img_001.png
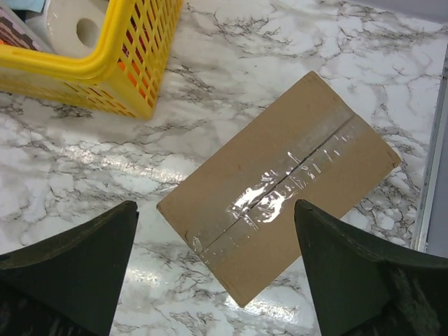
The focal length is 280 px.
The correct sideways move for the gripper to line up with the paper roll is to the left.
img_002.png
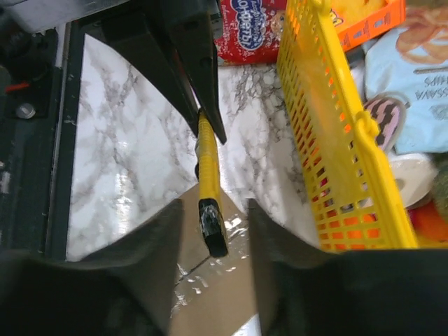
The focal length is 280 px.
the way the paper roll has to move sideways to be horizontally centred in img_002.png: left.
